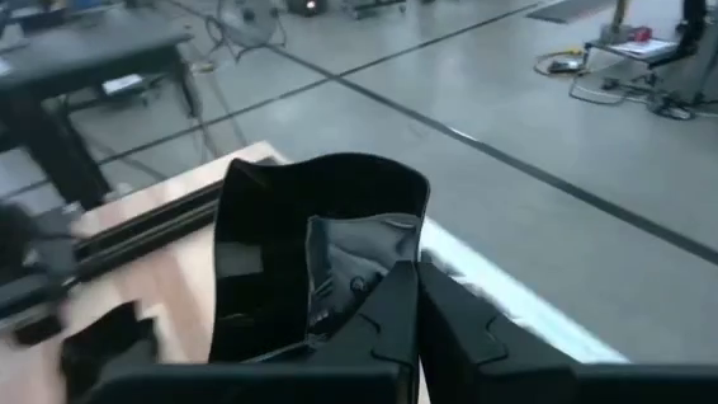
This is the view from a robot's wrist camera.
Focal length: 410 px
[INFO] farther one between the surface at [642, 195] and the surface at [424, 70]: surface at [424, 70]
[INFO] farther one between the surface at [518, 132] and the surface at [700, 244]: surface at [518, 132]
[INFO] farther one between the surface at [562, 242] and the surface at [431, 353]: surface at [562, 242]
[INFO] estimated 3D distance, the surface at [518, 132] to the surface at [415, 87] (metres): 0.9
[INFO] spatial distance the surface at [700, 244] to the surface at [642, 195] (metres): 0.3
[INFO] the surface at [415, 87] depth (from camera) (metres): 3.0
